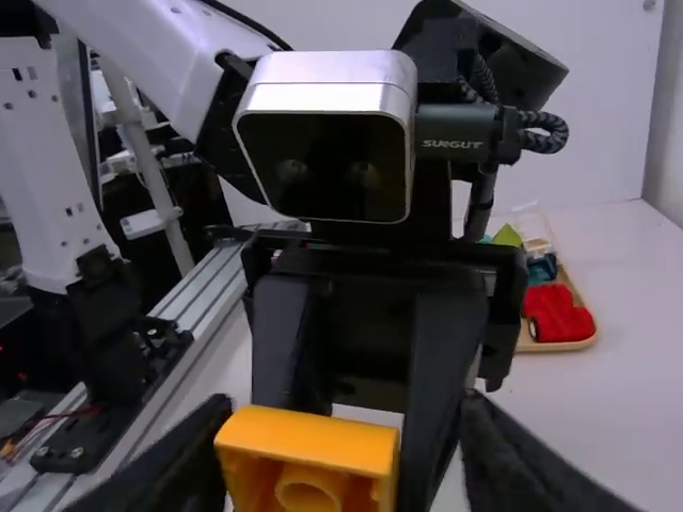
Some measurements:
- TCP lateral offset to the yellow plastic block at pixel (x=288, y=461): left 1.1 centimeters
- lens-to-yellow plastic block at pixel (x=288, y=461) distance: 8.2 centimeters
